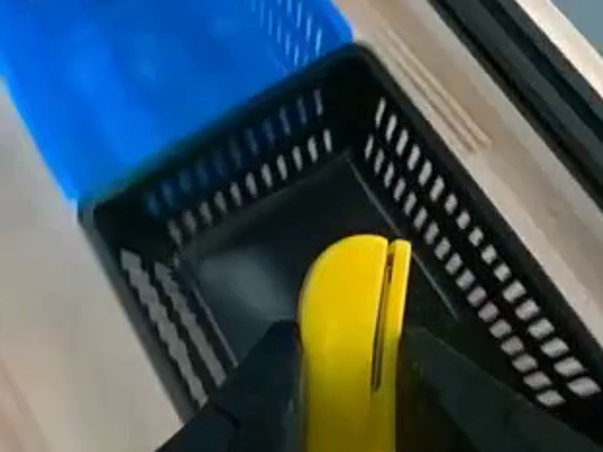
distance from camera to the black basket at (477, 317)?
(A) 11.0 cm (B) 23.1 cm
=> (B) 23.1 cm
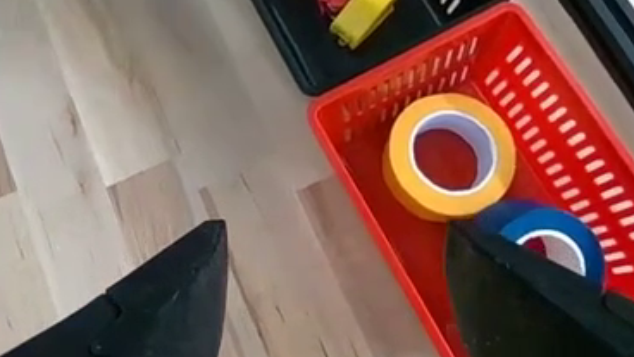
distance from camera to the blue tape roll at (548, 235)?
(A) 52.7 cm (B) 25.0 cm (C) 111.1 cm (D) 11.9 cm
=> (B) 25.0 cm
